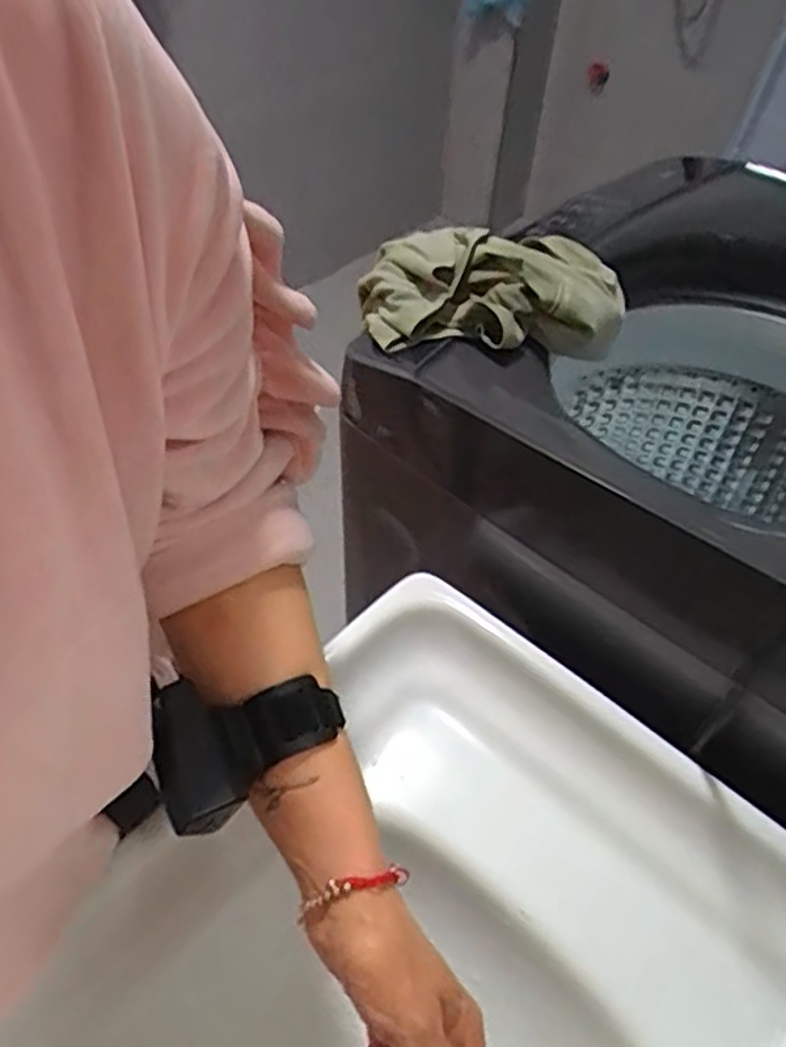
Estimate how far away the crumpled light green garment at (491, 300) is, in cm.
66.1
